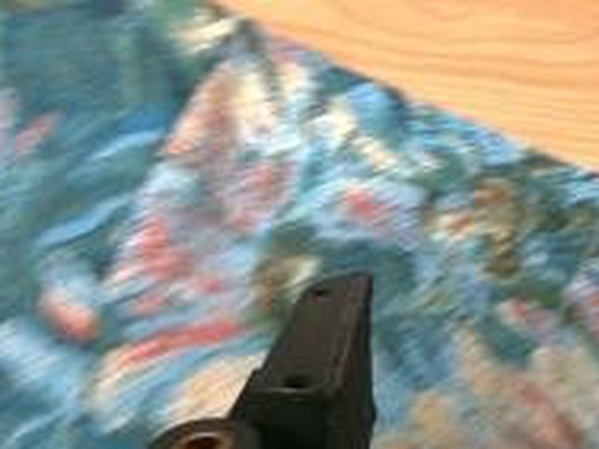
From the camera's point of view, which is nearer: the surface at (262, 84) or the surface at (125, 444)? Tell me briefly. Answer: The surface at (125, 444) is nearer.
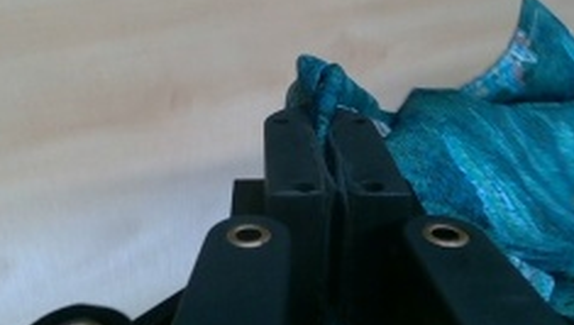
From the camera's point of view, which is nearer: the surface at (76, 133) or the surface at (72, 274)? Tell me briefly. Answer: The surface at (72, 274) is nearer.
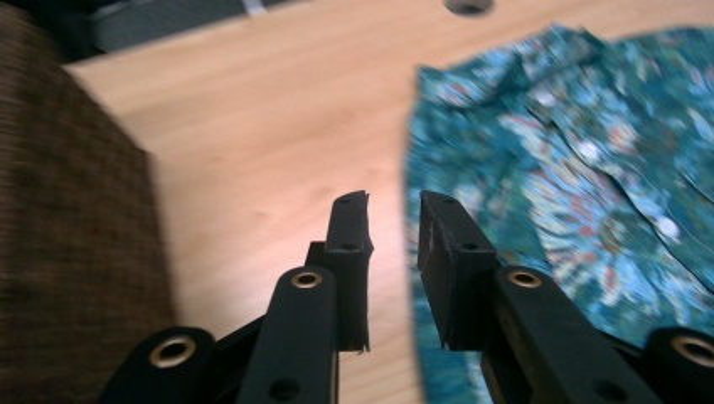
From the camera's point of view, which is nearer: the surface at (564, 78) or the surface at (58, 359)? Tell me briefly. Answer: The surface at (58, 359) is nearer.
